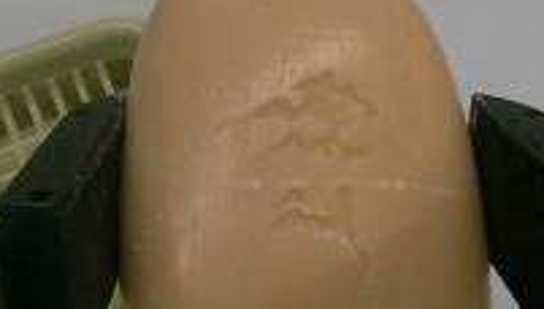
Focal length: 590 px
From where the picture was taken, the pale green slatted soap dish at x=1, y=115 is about 0.192 meters away.
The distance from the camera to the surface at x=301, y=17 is 0.088 meters.
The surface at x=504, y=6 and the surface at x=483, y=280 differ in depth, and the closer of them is the surface at x=483, y=280.
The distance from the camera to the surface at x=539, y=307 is 0.082 meters.
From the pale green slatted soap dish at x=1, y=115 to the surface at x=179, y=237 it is 0.139 meters.
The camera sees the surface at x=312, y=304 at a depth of 0.076 meters.
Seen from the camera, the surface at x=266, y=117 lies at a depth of 0.083 meters.
